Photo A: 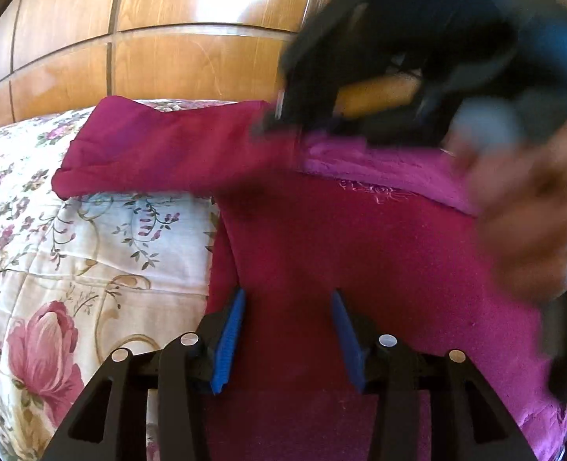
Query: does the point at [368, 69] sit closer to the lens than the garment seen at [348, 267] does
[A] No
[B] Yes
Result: B
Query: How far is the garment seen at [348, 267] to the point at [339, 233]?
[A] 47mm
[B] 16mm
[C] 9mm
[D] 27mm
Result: D
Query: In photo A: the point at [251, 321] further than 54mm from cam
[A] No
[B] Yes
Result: B
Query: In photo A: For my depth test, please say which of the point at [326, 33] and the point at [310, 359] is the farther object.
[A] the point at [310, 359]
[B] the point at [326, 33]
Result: A
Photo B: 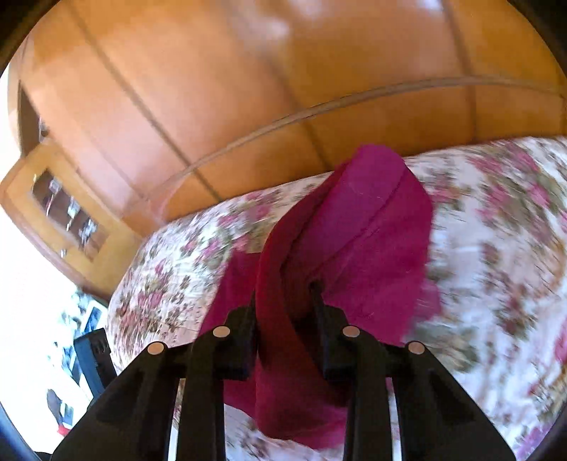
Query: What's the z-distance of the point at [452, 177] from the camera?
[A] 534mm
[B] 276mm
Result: B
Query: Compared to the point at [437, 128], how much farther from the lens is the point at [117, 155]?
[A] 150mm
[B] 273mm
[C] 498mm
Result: B
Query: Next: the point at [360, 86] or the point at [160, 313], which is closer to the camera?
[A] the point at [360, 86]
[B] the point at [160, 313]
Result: A
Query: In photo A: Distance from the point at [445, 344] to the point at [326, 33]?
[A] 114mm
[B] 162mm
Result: B
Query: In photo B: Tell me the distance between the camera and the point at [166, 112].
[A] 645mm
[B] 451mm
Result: B
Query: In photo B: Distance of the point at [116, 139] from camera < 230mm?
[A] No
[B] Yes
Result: A
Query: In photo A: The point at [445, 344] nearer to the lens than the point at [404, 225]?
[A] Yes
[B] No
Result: A
